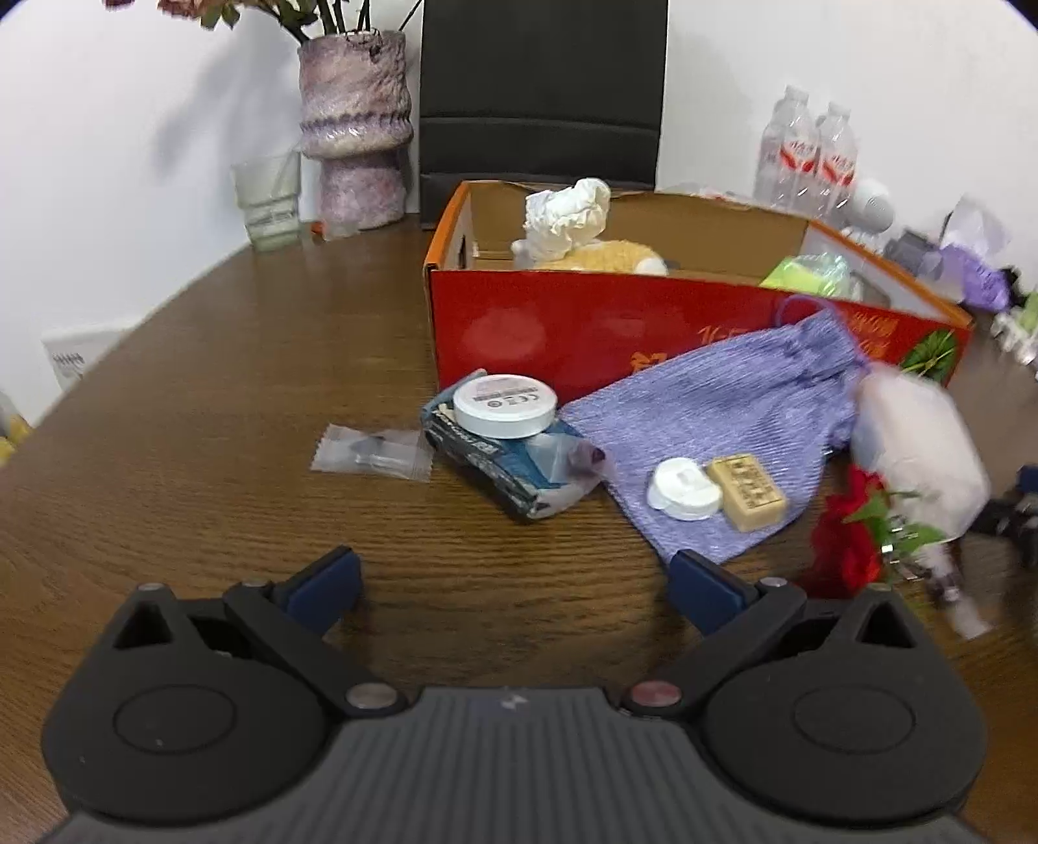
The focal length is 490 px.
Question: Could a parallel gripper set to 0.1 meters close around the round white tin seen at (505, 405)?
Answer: yep

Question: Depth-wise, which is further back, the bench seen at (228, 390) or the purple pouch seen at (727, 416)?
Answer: The bench is the farther one.

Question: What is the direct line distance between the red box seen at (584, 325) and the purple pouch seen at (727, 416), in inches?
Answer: Just about 3.0 inches.

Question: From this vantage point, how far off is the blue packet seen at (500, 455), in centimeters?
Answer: I'd estimate 17.3 centimeters.

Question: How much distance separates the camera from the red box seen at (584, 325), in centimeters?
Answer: The red box seen at (584, 325) sits about 20.1 centimeters away.

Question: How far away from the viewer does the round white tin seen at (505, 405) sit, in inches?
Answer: 7.3 inches from the camera.

